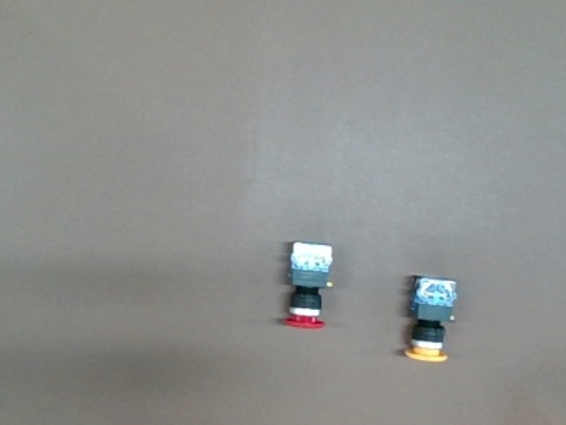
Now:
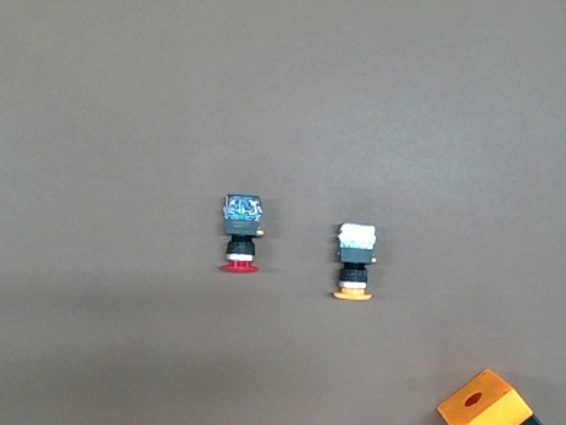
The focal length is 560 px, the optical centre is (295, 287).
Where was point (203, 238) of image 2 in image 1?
[262, 286]
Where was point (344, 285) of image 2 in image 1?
[418, 345]
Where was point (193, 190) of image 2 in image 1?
[254, 234]
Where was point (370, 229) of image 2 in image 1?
[451, 285]
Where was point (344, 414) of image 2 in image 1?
out of view
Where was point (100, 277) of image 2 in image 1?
[142, 327]
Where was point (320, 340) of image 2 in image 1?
[385, 401]
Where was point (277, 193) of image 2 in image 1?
[346, 240]
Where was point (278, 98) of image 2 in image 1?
[353, 136]
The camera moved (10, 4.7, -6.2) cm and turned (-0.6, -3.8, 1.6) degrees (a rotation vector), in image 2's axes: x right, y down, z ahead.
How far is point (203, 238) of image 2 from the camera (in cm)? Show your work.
In image 1: (262, 286)
Lens distortion: small
With the camera's turn undone = (262, 286) rotated by (0.6, 3.8, -1.6) degrees = (299, 281)
Shift in x = 299 - 203 = 96 px
Pixels from centre = 299 - 295 = 4 px
Depth = (focal length * move right - pixels from centre * move ahead) / shift = (560 * 10 - 4 * (-6.2)) / 96 = (5600 - (-24.8)) / 96 = 5624.8 / 96 = 58.6 cm
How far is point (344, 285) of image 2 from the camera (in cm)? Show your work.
In image 1: (418, 345)
Lens distortion: small
With the camera's turn undone = (418, 345) rotated by (0.6, 3.8, -1.6) degrees = (459, 336)
Shift in x = 459 - 344 = 115 px
Pixels from centre = 459 - 295 = 164 px
Depth = (focal length * move right - pixels from centre * move ahead) / shift = (560 * 10 - 164 * (-6.2)) / 115 = (5600 - (-1016.8)) / 115 = 6616.8 / 115 = 57.5 cm
